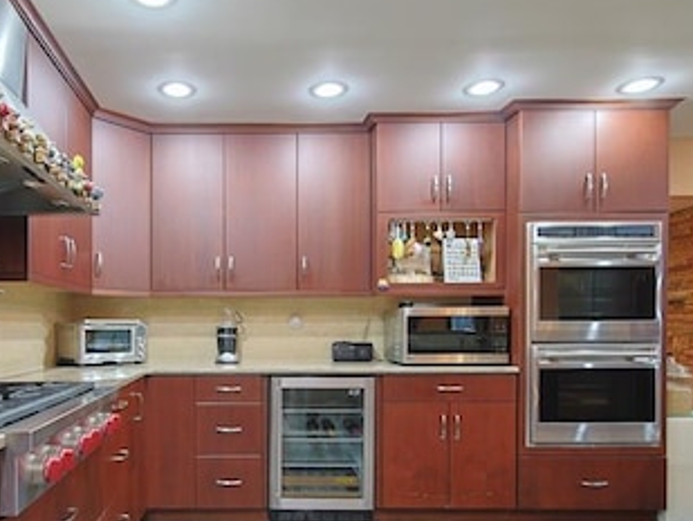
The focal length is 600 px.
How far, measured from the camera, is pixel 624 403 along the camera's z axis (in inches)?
146

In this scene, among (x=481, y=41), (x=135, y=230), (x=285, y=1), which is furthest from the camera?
(x=135, y=230)

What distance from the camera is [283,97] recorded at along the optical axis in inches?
137

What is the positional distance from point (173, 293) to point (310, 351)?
1.01m

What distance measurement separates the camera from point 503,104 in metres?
3.86

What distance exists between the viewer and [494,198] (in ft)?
12.8

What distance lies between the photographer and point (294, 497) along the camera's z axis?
337cm

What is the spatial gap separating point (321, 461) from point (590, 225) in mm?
2032

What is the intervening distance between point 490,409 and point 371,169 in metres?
1.61

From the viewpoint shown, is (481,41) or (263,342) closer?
(481,41)

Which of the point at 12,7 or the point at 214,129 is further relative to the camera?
the point at 214,129

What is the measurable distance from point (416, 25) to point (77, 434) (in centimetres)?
217

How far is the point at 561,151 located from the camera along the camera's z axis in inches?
151

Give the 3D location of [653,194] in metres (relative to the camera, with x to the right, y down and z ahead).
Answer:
(1.67, -0.33, 3.88)

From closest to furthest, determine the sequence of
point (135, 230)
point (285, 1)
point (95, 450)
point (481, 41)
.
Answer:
point (95, 450), point (285, 1), point (481, 41), point (135, 230)

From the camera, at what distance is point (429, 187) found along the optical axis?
3867 millimetres

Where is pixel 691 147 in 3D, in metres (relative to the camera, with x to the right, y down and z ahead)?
(2.25, -0.72, 4.75)

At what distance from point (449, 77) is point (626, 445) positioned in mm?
2272

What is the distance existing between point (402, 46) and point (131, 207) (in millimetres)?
1783

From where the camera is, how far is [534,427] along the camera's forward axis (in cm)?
360

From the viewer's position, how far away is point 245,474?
3.32 metres

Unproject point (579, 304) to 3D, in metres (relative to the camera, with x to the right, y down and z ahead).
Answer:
(1.26, 0.28, 3.72)
